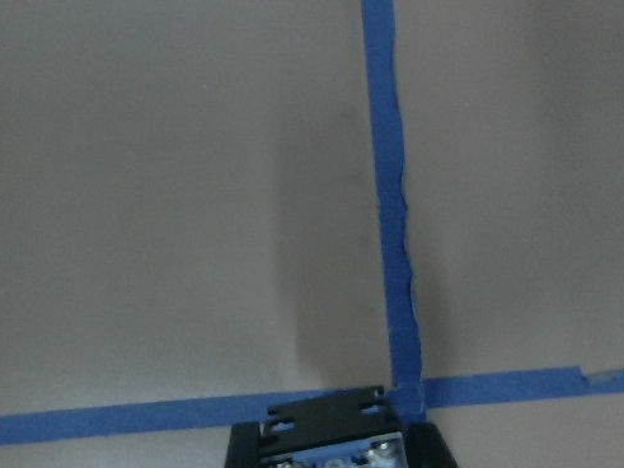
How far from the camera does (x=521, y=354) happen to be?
184 millimetres

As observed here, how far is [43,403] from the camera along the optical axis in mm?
190

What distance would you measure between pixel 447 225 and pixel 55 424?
14.2 centimetres

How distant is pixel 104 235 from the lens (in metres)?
0.187

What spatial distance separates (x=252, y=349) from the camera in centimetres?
18.7

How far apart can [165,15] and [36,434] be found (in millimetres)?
142

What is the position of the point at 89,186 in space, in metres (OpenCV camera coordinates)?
(-0.071, -0.015, 0.186)

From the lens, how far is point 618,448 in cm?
18.5

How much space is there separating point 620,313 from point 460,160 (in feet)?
0.222

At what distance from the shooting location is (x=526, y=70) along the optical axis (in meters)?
0.181

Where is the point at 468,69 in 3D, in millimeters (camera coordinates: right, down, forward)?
(47, -50, 181)

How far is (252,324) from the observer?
0.612 feet

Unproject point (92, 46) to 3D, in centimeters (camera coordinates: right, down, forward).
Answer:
(-6.9, -5.9, 18.4)

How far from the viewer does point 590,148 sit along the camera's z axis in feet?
0.595

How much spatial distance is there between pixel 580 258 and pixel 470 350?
43 millimetres

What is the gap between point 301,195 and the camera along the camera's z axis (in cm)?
18.5

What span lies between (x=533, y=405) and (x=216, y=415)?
10.0 cm

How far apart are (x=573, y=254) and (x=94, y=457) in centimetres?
16.6
